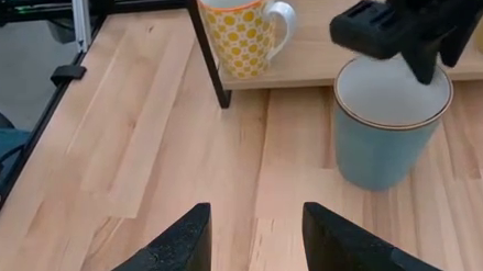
Question: Does moving the yellow-dotted mug at (241, 9) a short way to the left in the image take it farther from the teal mug at (390, 108)?
Answer: yes

Question: If a perception system reported the white handle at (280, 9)'s side relative to the gripper in the camera view without error, which side would it report, right or left?
Answer: right

Question: Suppose the white handle stays put and the teal mug at (390, 108) is blown toward it. Would the teal mug at (390, 108) drift to the right in the photo?
Answer: no

